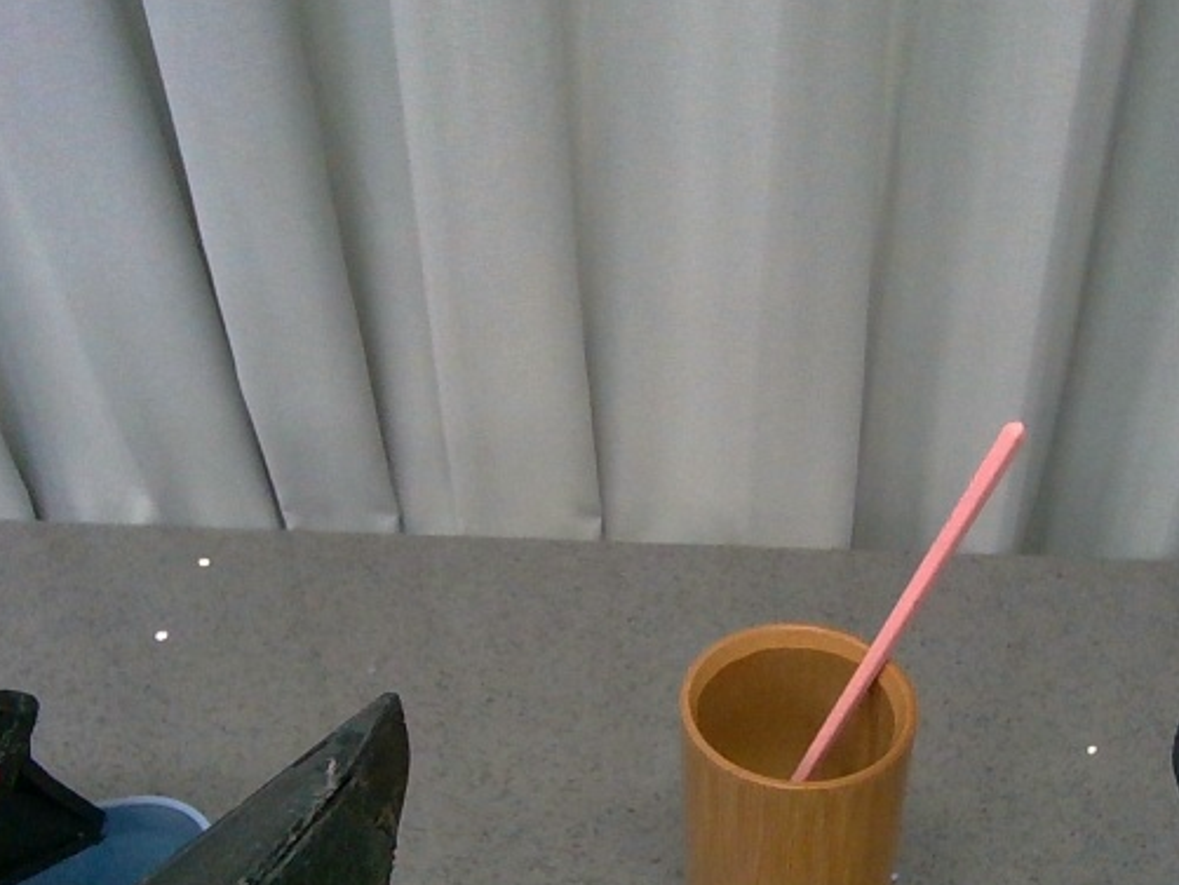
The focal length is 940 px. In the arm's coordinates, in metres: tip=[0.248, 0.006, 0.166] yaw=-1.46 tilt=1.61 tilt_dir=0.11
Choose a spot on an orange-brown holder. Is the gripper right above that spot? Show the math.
Orange-brown holder: pixel (795, 853)
Going straight down, the gripper lands: below the picture
Offset right in the picture ≈ 0.018 m
Offset up in the picture ≈ 0.138 m
Picture right, in the arm's axes = (cos(yaw), sin(yaw)) = (cos(-1.46), sin(-1.46)) = (0.111, -0.994)
Picture up, in the arm's axes = (-sin(yaw), cos(yaw)) = (0.994, 0.111)
Move = offset right × picture right + offset up × picture up = 0.018 × (0.111, -0.994) + 0.138 × (0.994, 0.111) = (0.139, -0.003) m
New position = tip + move = (0.248, 0.006) + (0.139, -0.003) = (0.387, 0.003) m
Length of the move = √(0.139² + (-0.003)²) = 0.139 m
Lined up (within 0.02 m)? 0.139 ≥ 0.02, so no
